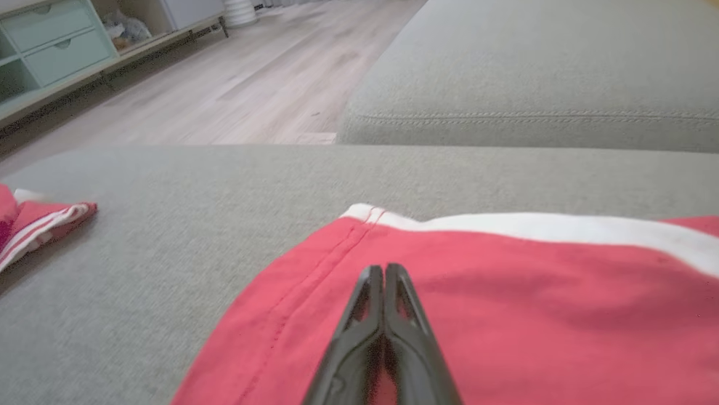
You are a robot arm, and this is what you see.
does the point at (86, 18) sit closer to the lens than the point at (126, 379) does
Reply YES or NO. NO
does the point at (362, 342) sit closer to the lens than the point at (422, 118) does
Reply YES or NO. YES
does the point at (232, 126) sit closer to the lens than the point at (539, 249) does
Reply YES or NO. NO
